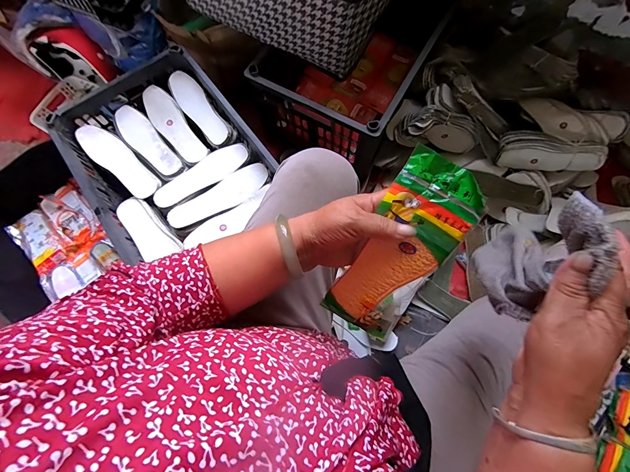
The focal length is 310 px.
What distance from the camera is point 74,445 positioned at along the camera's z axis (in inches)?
5.88

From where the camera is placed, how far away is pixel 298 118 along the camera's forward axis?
77.4cm

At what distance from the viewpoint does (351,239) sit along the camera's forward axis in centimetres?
30.1

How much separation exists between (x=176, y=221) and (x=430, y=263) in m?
0.534

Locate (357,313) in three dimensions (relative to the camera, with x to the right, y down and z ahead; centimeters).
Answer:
(5.0, 9.1, 36.4)

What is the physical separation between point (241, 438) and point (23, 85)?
133.4 cm

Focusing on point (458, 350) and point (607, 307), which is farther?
point (458, 350)

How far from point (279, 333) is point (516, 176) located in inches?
31.66

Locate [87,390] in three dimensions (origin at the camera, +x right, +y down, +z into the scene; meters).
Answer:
(-0.132, 0.089, 0.179)

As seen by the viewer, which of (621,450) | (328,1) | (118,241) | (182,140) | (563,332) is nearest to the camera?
(563,332)

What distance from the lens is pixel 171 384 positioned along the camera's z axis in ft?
0.672

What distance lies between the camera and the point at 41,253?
828 millimetres

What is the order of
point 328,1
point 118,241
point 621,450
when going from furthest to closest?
point 118,241
point 328,1
point 621,450

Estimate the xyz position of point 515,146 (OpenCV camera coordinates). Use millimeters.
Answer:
(518, -230, 798)

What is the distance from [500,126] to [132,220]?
951mm

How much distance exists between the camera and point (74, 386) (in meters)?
0.175

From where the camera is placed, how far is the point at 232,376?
0.221 m

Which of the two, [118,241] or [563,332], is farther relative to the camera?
[118,241]

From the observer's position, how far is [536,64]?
2.702 feet

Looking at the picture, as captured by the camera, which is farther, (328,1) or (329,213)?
(328,1)

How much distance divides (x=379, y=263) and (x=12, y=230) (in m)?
1.018

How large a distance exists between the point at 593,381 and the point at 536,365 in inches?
1.21

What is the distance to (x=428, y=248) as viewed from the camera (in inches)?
12.13
